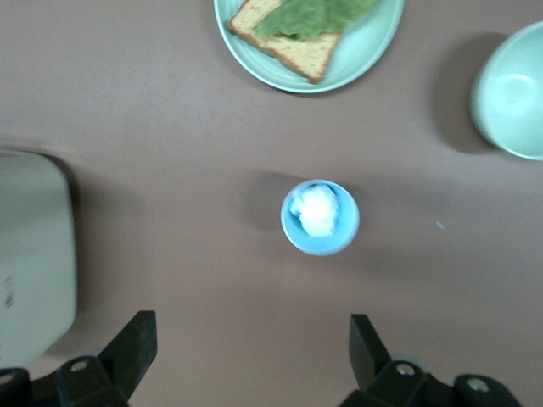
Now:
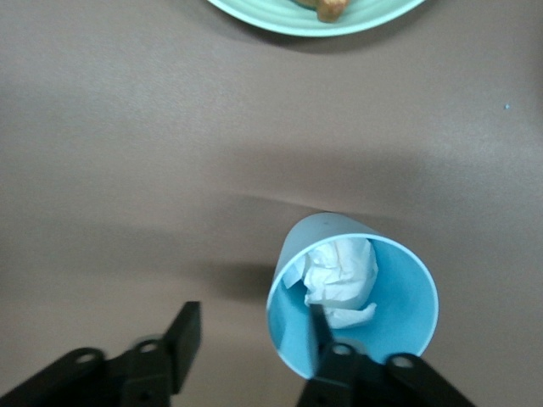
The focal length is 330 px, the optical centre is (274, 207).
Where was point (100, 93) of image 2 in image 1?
[197, 118]
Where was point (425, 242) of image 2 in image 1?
[370, 200]
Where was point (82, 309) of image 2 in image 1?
[178, 235]
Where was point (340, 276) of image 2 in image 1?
[319, 212]
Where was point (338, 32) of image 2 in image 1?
[319, 90]
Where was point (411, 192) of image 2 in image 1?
[360, 171]
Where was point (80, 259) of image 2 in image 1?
[179, 206]
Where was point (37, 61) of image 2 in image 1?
[167, 102]
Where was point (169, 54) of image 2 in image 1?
[233, 98]
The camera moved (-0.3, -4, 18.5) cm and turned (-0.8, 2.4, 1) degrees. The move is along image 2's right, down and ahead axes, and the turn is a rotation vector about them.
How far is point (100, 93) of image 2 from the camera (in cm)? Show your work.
Match in image 1: (197, 118)
Lens distortion: small
With the camera's turn undone = (197, 118) rotated by (0.8, -2.4, -1) degrees = (180, 114)
Disparity in x = 180 - 100 = 80 px
Pixels from centre = 180 - 274 = -94 px
Depth = (focal length · move right - pixels from centre · move ahead) / disparity = (330 · (-0.3) - (-94) · 18.5) / 80 = (-99 - (-1739)) / 80 = 1640 / 80 = 20.5 cm
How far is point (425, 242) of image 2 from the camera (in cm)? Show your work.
Match in image 1: (370, 200)
Lens distortion: small
With the camera's turn undone = (370, 200) rotated by (0.8, -2.4, -1) degrees = (355, 194)
Disparity in x = 355 - 425 = -70 px
Pixels from centre = 355 - 274 = 81 px
Depth = (focal length · move right - pixels from centre · move ahead) / disparity = (330 · (-0.3) - 81 · 18.5) / (-70) = (-99 - 1498.5) / (-70) = -1597.5 / (-70) = 22.8 cm
